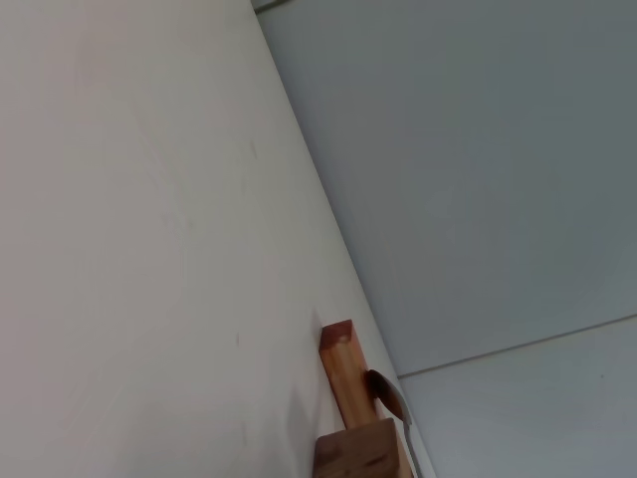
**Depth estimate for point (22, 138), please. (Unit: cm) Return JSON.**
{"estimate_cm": 10.0}

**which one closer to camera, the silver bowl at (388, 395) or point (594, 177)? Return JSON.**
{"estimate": "silver bowl at (388, 395)"}

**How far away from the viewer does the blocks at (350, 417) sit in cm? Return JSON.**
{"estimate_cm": 27.6}

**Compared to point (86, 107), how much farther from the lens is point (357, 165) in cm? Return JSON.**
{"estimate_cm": 40.4}

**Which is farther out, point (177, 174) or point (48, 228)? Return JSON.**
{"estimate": "point (177, 174)"}

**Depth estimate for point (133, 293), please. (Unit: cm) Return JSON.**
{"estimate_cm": 12.0}

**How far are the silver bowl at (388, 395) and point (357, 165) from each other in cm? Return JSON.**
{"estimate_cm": 28.8}

